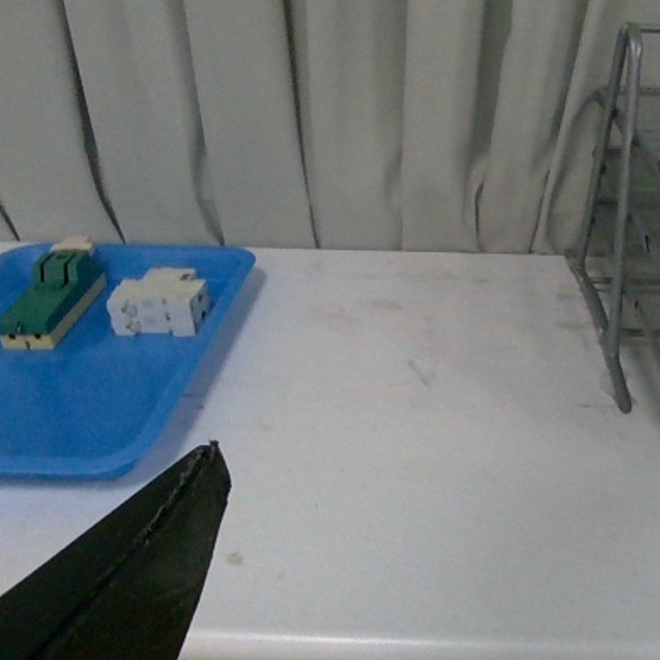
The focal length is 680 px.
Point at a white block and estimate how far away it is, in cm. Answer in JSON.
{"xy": [158, 303], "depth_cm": 59.1}
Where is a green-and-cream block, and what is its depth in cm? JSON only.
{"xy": [51, 295], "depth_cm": 60.4}
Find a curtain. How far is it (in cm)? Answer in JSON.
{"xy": [312, 63], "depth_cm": 63.0}
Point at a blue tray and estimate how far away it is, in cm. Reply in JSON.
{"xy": [39, 385], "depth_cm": 54.1}
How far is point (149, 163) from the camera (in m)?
0.70
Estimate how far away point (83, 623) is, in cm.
6.7
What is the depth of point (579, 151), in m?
0.68
